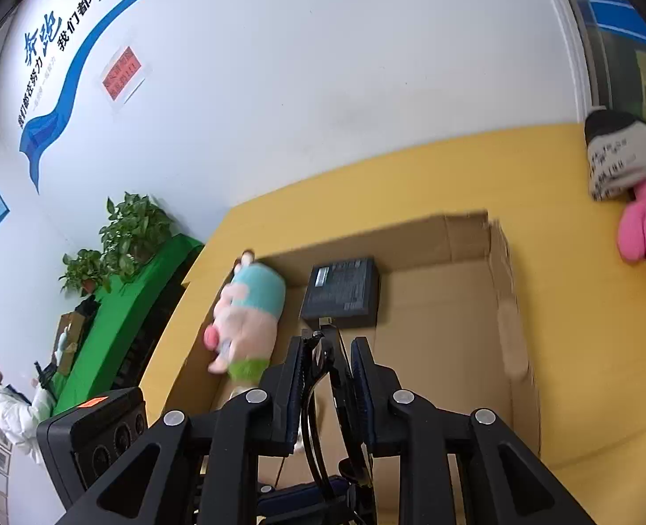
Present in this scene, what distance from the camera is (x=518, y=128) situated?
1.816 feet

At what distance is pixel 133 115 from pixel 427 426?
1.20 m

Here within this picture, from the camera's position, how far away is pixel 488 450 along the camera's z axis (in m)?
0.05

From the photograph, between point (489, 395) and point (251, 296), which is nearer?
point (489, 395)

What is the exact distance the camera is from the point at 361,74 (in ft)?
1.95

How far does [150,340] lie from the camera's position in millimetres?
1059

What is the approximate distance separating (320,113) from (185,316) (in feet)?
2.17

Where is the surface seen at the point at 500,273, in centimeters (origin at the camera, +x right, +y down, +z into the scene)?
(19.8, 1.1, 25.6)

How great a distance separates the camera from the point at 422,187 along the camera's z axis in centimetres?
54.6

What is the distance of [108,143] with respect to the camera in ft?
2.75

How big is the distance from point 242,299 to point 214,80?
707 millimetres

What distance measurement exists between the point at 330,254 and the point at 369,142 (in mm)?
483

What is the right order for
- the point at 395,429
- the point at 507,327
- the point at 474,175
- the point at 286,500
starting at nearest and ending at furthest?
1. the point at 395,429
2. the point at 286,500
3. the point at 507,327
4. the point at 474,175

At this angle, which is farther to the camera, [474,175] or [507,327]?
[474,175]

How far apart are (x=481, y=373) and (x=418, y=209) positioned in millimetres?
339

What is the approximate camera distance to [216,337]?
0.35 m

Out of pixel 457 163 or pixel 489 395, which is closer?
pixel 489 395

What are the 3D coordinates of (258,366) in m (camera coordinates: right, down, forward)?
(-0.091, 0.145, 0.352)

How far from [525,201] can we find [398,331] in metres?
0.34

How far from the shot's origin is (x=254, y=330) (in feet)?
1.18

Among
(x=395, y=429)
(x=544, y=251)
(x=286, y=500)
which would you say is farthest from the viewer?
(x=544, y=251)

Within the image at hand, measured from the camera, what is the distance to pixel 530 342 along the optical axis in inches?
9.37

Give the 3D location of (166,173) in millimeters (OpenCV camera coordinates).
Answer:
(-637, -369, 934)
